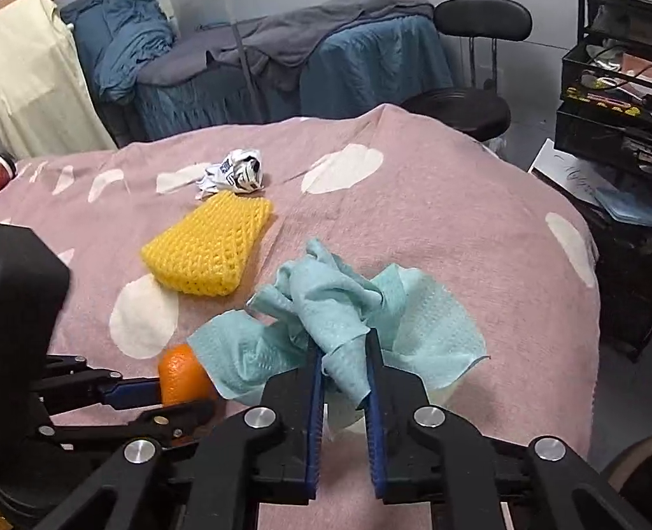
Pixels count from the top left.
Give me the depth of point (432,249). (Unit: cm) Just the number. 21.9
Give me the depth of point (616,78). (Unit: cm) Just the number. 40.4
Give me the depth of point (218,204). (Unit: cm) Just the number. 28.9
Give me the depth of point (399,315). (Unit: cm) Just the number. 13.1
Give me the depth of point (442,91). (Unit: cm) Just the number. 104.7
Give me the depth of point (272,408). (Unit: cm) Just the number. 8.2
